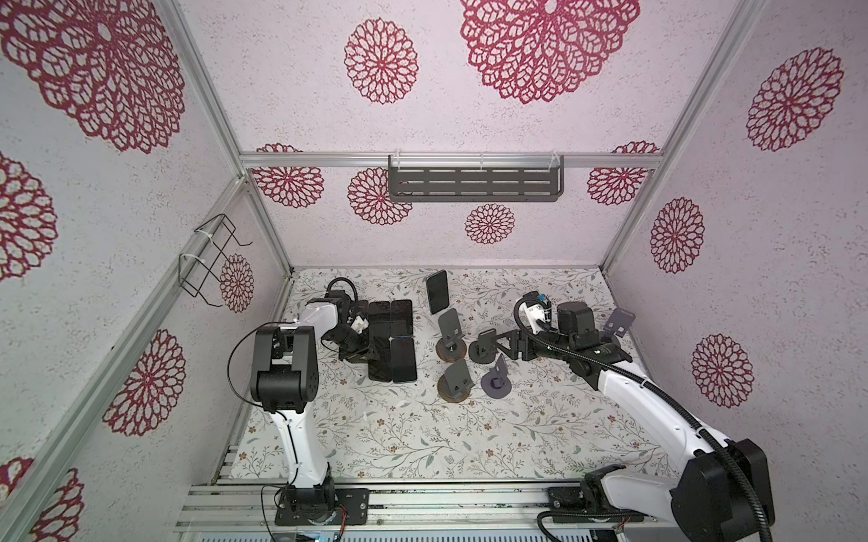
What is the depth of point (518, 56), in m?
0.776
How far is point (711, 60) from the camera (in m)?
0.775
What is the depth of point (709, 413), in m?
0.836
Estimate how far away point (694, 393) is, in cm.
87.3
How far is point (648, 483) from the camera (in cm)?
55.2
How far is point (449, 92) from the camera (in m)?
0.831
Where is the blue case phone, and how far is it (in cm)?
(401, 315), 110.1 cm
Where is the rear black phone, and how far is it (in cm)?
(437, 285), 100.5 cm
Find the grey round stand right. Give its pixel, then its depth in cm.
(617, 323), 98.2 cm
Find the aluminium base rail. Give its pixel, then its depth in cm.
(207, 506), 76.7 cm
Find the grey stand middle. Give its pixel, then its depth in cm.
(483, 351), 96.3 cm
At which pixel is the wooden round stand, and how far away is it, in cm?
(455, 385), 87.5 cm
